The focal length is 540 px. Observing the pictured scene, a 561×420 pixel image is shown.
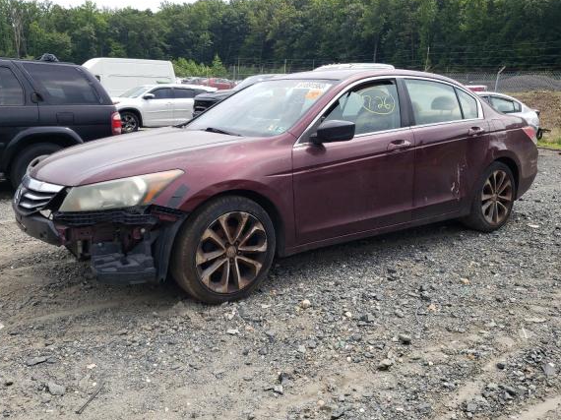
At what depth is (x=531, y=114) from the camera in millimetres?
14542

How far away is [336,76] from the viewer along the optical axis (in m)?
4.59

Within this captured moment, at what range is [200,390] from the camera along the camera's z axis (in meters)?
2.81

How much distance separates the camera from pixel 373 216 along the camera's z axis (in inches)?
177

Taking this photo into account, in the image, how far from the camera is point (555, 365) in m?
3.07

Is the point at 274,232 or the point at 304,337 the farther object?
the point at 274,232

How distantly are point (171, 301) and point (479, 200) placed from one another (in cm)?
324

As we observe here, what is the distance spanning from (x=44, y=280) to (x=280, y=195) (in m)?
1.96

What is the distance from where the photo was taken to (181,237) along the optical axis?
11.7ft

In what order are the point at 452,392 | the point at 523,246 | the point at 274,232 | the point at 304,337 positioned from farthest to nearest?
the point at 523,246 > the point at 274,232 > the point at 304,337 > the point at 452,392

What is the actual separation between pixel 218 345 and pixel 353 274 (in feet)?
4.93

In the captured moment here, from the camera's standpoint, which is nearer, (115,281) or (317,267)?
(115,281)

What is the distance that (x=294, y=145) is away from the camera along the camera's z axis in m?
4.04

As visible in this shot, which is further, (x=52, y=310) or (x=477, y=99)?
(x=477, y=99)

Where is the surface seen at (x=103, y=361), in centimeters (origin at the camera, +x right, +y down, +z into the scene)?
(-100, 86, 307)

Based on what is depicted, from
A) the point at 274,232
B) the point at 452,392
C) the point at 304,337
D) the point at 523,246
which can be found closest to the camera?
the point at 452,392

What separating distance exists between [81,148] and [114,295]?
3.99 feet

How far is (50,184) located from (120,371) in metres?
1.41

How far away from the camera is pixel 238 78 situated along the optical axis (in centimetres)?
4825

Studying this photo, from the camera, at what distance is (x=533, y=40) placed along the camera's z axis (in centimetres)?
5912

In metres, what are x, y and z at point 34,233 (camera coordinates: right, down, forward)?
(-1.64, 0.16, 3.63)

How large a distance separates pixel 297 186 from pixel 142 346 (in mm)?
1574

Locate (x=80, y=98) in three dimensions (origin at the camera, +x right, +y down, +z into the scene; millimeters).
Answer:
(-2853, -1585, 7705)
